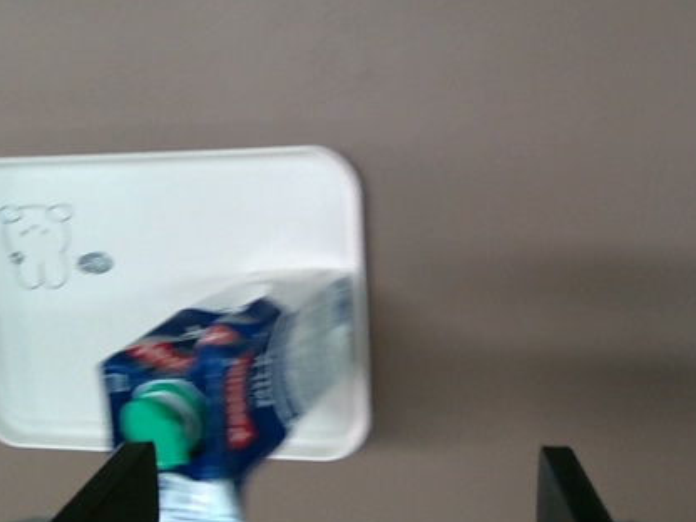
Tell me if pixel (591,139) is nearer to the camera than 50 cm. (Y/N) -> Y.
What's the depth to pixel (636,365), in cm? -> 41.6 cm.
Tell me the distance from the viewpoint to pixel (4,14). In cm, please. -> 47.5 cm.
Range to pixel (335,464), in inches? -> 18.8 in.
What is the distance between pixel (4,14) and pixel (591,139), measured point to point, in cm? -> 42.2 cm.
